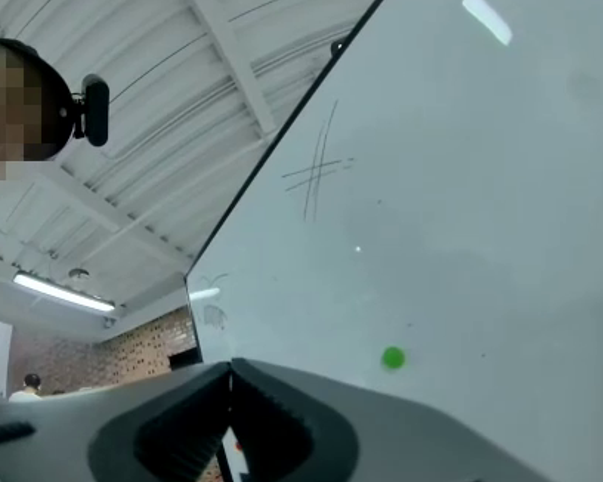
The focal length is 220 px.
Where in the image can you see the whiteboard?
[500,210]

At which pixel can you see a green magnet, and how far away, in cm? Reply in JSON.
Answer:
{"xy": [392, 358], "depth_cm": 29.3}

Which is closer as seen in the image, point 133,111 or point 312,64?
point 133,111

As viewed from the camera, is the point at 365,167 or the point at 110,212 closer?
the point at 365,167

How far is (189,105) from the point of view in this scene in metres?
1.307

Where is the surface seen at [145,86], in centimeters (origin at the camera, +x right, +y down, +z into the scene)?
(-94.4, -104.7, 104.8)

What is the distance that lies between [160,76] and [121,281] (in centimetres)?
258.3

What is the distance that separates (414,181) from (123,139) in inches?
71.06

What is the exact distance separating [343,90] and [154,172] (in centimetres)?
173.6

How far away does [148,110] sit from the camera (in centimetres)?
116.8

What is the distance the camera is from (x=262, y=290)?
0.477 metres

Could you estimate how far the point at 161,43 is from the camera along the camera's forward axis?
920 mm

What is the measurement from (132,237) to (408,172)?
2.234m

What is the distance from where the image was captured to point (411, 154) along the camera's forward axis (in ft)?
1.038

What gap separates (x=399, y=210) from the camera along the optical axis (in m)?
0.322

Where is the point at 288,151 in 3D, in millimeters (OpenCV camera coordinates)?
(-21, -196, 478)

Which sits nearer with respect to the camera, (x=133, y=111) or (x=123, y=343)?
(x=133, y=111)

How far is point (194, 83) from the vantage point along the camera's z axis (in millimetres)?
1215

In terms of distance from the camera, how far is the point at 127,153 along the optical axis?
1.291m
